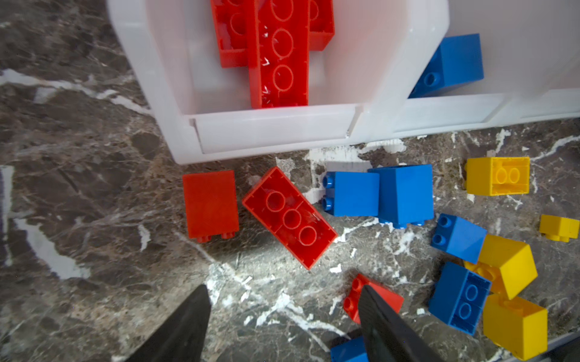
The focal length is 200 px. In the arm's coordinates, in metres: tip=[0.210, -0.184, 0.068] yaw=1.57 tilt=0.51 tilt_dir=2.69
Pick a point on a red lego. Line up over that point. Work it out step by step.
Red lego: at (275, 201)
Going straight down, the gripper lands at: (260, 250)
Gap right in the image: about 0.007 m
Gap up in the image: about 0.037 m
Image right, in the arm's axes = (cos(yaw), sin(yaw)) = (cos(1.57), sin(1.57)) = (0.001, 1.000)
Image up, in the arm's axes = (-sin(yaw), cos(yaw)) = (-1.000, 0.001)
Move = gap right * image right + gap up * image up = 0.007 * (0.001, 1.000) + 0.037 * (-1.000, 0.001) = (-0.037, 0.007) m
Goal = tip + move = (0.210, -0.184) + (-0.037, 0.007) = (0.173, -0.177) m
Distance to move = sqrt((-0.037)^2 + 0.007^2) = 0.038 m
Lined up before moving (within 0.02 m)? 0.038 >= 0.02, so no
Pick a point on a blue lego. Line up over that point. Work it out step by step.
Blue lego: at (462, 289)
Going straight down, the gripper lands at: (260, 250)
Gap right in the image: about 0.175 m
Gap up in the image: about -0.041 m
Image right, in the arm's axes = (cos(yaw), sin(yaw)) = (cos(1.57), sin(1.57)) = (0.001, 1.000)
Image up, in the arm's axes = (-sin(yaw), cos(yaw)) = (-1.000, 0.001)
Move = gap right * image right + gap up * image up = 0.175 * (0.001, 1.000) + (-0.041) * (-1.000, 0.001) = (0.041, 0.175) m
Goal = tip + move = (0.210, -0.184) + (0.041, 0.175) = (0.251, -0.009) m
Distance to move = sqrt(0.041^2 + 0.175^2) = 0.180 m
Lined up before moving (within 0.02 m)? 0.180 >= 0.02, so no
